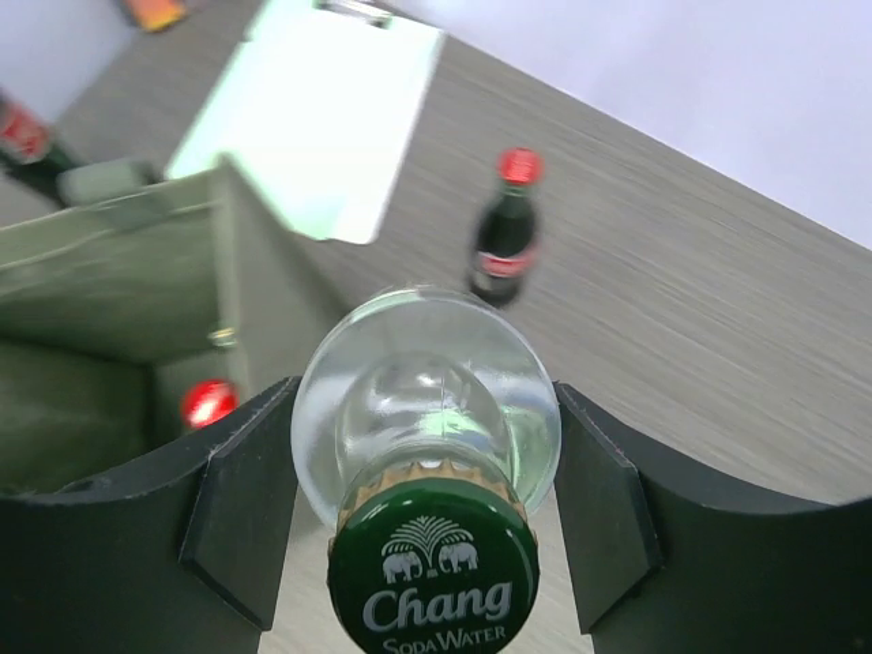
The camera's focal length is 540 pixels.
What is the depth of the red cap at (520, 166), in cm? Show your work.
Real size ~ 2.6 cm
Opposite edges: (500, 166), (540, 166)
Size in pixels = 540 - 500 = 40 px
Distance = focal length * real size / size in pixels = 540 * 2.6 / 40 = 35.1 cm
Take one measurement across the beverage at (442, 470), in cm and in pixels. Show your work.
Real size ~ 5.8 cm
Opposite edges: (297, 470), (555, 470)
Size in pixels = 555 - 297 = 258 px
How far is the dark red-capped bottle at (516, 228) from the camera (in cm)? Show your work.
Real size ~ 4.5 cm
Opposite edges: (480, 223), (537, 231)
Size in pixels = sqrt((537 - 480)**2 + (231 - 223)**2) = 58 px
Distance = focal length * real size / size in pixels = 540 * 4.5 / 58 = 41.9 cm
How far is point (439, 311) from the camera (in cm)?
11.5
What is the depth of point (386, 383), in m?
0.108
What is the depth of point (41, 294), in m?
0.350
